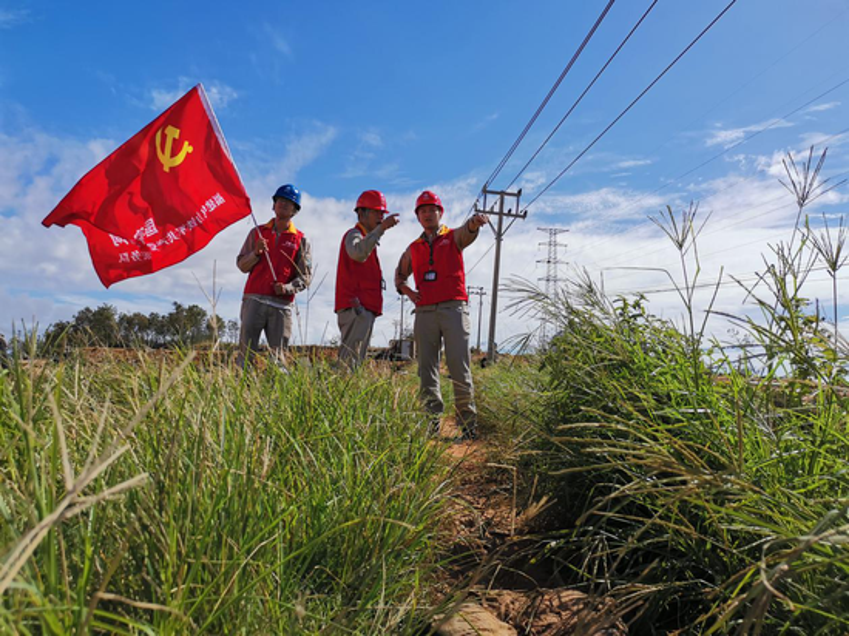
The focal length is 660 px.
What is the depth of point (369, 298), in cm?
488.1
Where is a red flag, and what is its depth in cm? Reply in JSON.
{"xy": [158, 193], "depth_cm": 422.3}
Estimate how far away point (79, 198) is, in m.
4.106
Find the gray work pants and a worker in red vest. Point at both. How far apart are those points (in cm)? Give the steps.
Gray work pants: at (454, 357), depth ≈ 468.4 cm
Worker in red vest: at (442, 307), depth ≈ 477.9 cm
Difference across the image ≈ 36.4 cm
Depth difference = 477.9 - 468.4 = 9.5 cm
Distance = √(difference across the image² + depth difference²) = √(36.4² + 9.5²) = 37.6 cm
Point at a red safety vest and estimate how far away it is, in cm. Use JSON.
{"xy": [358, 280], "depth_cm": 488.1}
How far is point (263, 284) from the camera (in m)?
4.884
